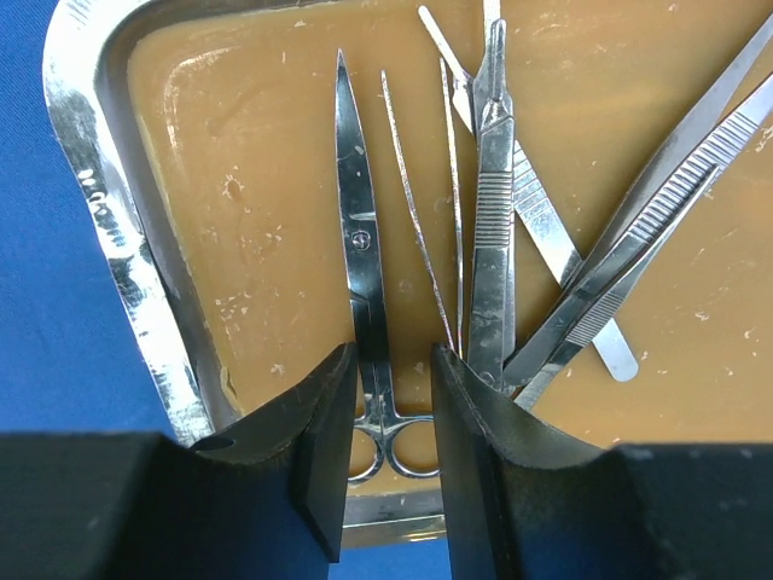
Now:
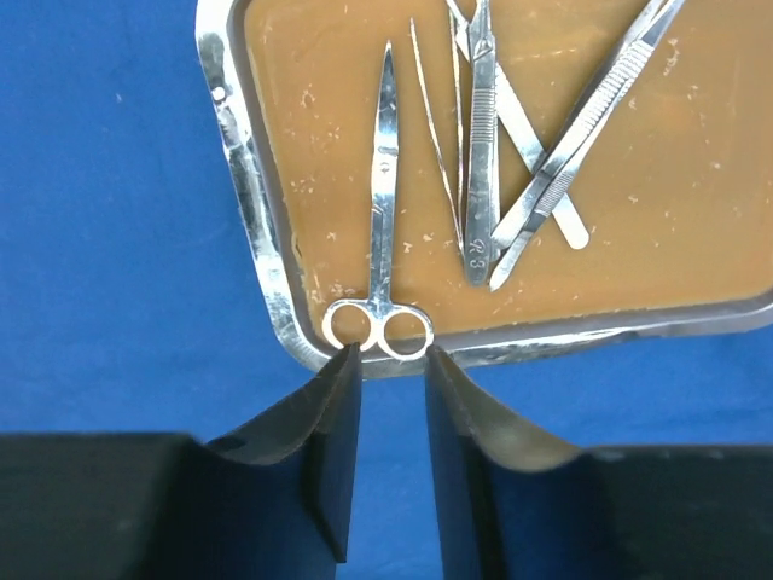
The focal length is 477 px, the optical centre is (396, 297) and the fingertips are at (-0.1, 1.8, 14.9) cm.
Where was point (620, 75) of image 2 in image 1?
[706, 160]
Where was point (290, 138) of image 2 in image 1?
[210, 241]
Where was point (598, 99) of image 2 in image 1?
[667, 192]
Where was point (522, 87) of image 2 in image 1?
[549, 170]
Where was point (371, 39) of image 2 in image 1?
[324, 101]
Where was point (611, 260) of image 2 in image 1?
[667, 393]
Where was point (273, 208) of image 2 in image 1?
[190, 334]
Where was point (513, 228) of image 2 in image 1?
[535, 361]
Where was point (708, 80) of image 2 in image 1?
out of view
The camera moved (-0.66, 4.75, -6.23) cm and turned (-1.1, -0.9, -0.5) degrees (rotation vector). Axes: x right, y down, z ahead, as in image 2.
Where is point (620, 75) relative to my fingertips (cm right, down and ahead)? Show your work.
Match in image 1: (706, 160)
Lens distortion: small
Corrected for the turn = (706, 160) rotated by (1.1, 0.9, 0.5) degrees = (720, 151)
Parallax in x = 720 - 620 = 100 px
Pixels from centre = 720 - 396 = 324 px
Depth = (focal length * move right - pixels from centre * move ahead) / parallax = (477 * (-0.66) - 324 * (-6.23)) / 100 = (-314.82 - (-2018.52)) / 100 = 1703.7 / 100 = 17.0 cm
Right of the camera = (x - centre x) * depth / focal length = (620 - 396) * 17.0 / 477 = 8.0 cm
Down from the camera = (y - centre y) * depth / focal length = (75 - 297) * 17.0 / 477 = -7.9 cm
Offset = (right, down, depth) - fingertips = (8.0, -7.9, 17.0) - (-0.1, 1.8, 14.9) = (8.1, -9.7, 2.1) cm
Between the fingers? no
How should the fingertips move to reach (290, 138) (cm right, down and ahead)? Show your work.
Match in image 1: (210, 241)
Lens distortion: small
Corrected for the turn = (210, 241) rotated by (1.1, 0.9, 0.5) degrees = (219, 230)
Parallax in y = 230 - 138 = 92 px
Pixels from centre = 230 - 297 = -67 px
Depth = (focal length * move down - pixels from centre * move ahead) / parallax = (477 * 4.75 - (-67) * (-6.23)) / 92 = (2265.75 - 417.41) / 92 = 1848.34 / 92 = 20.1 cm
Right of the camera = (x - centre x) * depth / focal length = (290 - 396) * 20.1 / 477 = -4.5 cm
Down from the camera = (y - centre y) * depth / focal length = (138 - 297) * 20.1 / 477 = -6.7 cm
Offset = (right, down, depth) - fingertips = (-4.5, -6.7, 20.1) - (-0.1, 1.8, 14.9) = (-4.4, -8.5, 5.2) cm
Between the fingers? no
